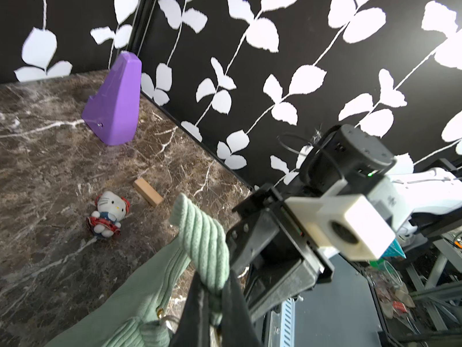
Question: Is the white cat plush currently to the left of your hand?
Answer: yes

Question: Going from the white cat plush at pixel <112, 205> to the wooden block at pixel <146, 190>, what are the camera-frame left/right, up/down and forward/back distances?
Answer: right by 1.3 in / up by 0.6 in / forward by 3.7 in

